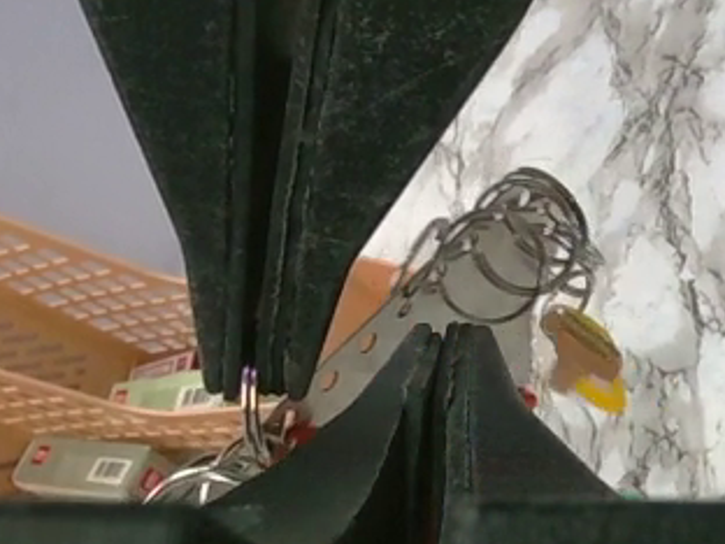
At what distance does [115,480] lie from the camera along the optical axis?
0.553 metres

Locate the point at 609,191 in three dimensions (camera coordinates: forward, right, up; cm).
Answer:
(50.0, 13.9, 4.5)

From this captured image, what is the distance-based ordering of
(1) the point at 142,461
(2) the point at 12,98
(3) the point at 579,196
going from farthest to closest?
(2) the point at 12,98 > (1) the point at 142,461 > (3) the point at 579,196

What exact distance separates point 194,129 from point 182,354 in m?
0.572

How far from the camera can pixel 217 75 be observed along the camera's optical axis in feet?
0.356

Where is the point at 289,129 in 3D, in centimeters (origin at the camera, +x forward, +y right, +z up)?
(11.3, -0.9, 1.7)

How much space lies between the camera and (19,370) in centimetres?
63.5

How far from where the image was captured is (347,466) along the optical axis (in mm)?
89

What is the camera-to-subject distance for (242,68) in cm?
10.8

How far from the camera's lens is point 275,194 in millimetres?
119

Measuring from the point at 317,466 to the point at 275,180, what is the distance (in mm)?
43

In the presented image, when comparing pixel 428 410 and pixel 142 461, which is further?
pixel 142 461

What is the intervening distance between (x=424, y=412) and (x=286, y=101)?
42mm

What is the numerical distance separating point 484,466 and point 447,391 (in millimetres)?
25

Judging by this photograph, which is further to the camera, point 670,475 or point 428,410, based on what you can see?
point 670,475

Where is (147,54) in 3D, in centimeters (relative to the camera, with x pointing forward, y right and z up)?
(10.9, -2.5, 2.5)

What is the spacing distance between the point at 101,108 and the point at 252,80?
654mm

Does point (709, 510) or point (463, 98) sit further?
point (463, 98)

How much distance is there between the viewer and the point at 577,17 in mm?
581

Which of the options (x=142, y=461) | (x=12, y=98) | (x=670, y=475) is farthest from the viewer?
(x=12, y=98)

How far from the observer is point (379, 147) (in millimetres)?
112

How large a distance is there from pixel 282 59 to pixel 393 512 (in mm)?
59

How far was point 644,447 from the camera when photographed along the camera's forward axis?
419 millimetres
